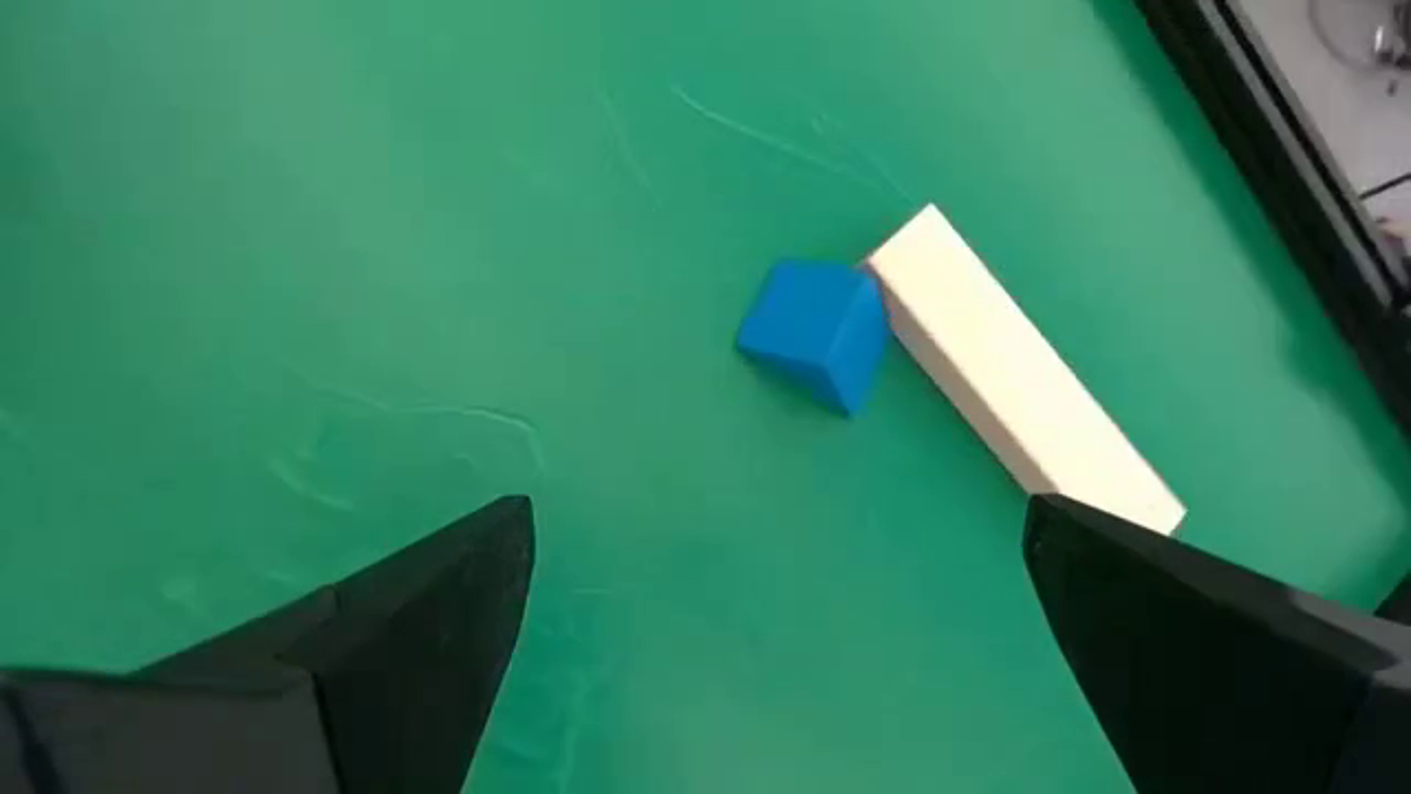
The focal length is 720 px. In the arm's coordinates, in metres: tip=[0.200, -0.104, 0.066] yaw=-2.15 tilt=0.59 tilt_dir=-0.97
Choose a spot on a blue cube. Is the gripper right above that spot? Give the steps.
Blue cube: pixel (816, 331)
Spot straight below the gripper: (673, 523)
Gap right in the picture ≈ 0.035 m
Gap up in the picture ≈ 0.049 m
Picture right, in the arm's axes = (cos(yaw), sin(yaw)) = (cos(-2.15), sin(-2.15)) = (-0.547, -0.837)
Picture up, in the arm's axes = (-sin(yaw), cos(yaw)) = (0.837, -0.547)
Move = gap right × picture right + gap up × picture up = 0.035 × (-0.547, -0.837) + 0.049 × (0.837, -0.547) = (0.022, -0.056) m
Goal = tip + move = (0.200, -0.104) + (0.022, -0.056) = (0.222, -0.160) m
Distance to move = √(0.022² + (-0.056)²) = 0.060 m
Lined up (within 0.02 m)? 0.060 ≥ 0.02, so no
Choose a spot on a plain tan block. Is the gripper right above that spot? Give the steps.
Plain tan block: pixel (982, 351)
Spot straight below the gripper: (673, 523)
Gap right in the picture ≈ 0.084 m
Gap up in the picture ≈ 0.047 m
Picture right, in the arm's axes = (cos(yaw), sin(yaw)) = (cos(-2.15), sin(-2.15)) = (-0.547, -0.837)
Picture up, in the arm's axes = (-sin(yaw), cos(yaw)) = (0.837, -0.547)
Move = gap right × picture right + gap up × picture up = 0.084 × (-0.547, -0.837) + 0.047 × (0.837, -0.547) = (-0.007, -0.096) m
Goal = tip + move = (0.200, -0.104) + (-0.007, -0.096) = (0.193, -0.200) m
Distance to move = √((-0.007)² + (-0.096)²) = 0.096 m
Lined up (within 0.02 m)? 0.096 ≥ 0.02, so no
